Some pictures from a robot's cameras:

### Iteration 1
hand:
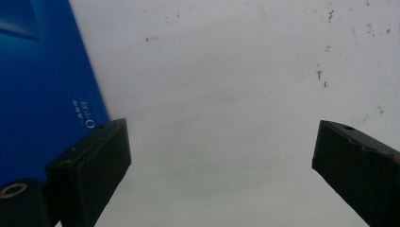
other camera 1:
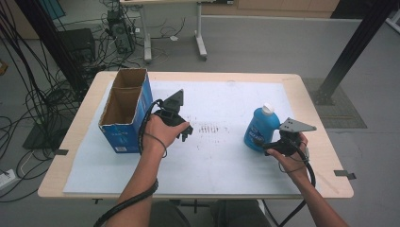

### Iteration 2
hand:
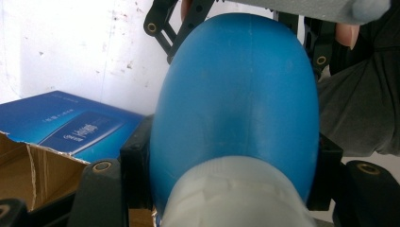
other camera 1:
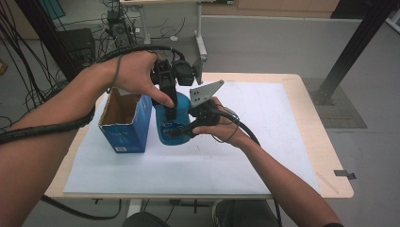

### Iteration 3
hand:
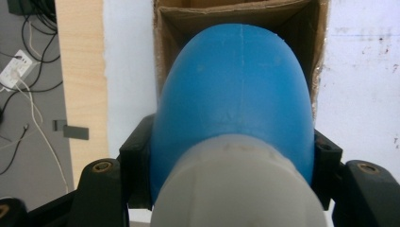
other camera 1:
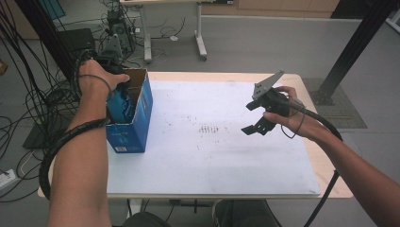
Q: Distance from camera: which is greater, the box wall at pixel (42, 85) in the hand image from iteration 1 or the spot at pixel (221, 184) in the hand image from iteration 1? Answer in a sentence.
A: That's the spot at pixel (221, 184) in the hand image from iteration 1.
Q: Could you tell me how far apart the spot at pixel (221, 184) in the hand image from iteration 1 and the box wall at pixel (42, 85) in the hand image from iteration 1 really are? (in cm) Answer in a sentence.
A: The distance is about 15.9cm.
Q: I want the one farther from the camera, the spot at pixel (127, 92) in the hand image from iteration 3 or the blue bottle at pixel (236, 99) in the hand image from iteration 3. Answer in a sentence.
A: The spot at pixel (127, 92) in the hand image from iteration 3 is the farther one.
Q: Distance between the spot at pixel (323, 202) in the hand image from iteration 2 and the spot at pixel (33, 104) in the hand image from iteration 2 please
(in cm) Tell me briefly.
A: Just about 36.7cm.
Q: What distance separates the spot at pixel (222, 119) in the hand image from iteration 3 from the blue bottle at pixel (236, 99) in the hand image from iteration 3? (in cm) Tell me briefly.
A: Just about 0.8cm.
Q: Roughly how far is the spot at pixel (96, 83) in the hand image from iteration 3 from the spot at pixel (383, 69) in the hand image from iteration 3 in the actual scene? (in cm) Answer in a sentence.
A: They're about 41.0cm apart.
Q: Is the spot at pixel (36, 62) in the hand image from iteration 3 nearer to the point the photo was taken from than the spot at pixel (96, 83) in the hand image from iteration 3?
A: No
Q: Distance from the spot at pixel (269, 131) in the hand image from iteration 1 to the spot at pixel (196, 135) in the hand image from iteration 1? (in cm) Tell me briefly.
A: Roughly 6.4cm.
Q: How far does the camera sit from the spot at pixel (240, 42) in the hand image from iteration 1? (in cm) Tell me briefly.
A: Estimated at 16.6cm.
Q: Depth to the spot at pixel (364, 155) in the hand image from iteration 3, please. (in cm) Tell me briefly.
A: About 28.7cm.
